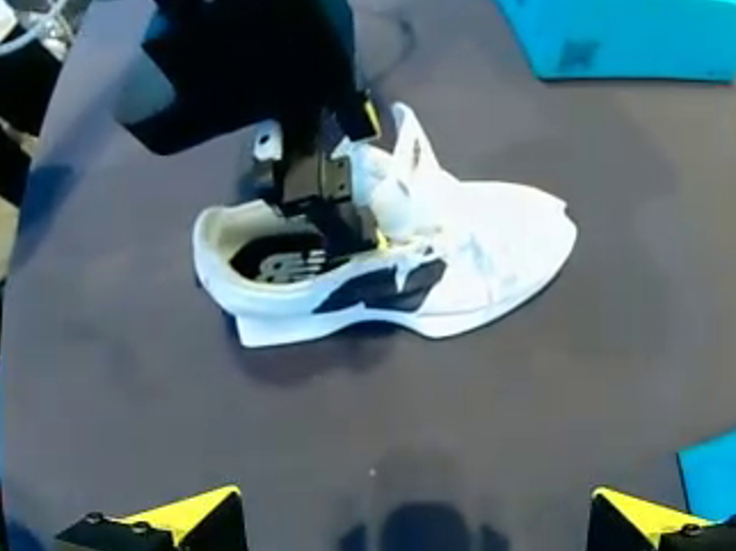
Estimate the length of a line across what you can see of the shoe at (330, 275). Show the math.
Actual size ≈ 23.6 cm
Edge pixels: (238, 327), (498, 183)
Size in the image = √((498 − 238)² + (327 − 183)²) = 297 px
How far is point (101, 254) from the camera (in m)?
0.413
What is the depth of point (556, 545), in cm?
33.4
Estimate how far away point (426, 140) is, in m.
0.435
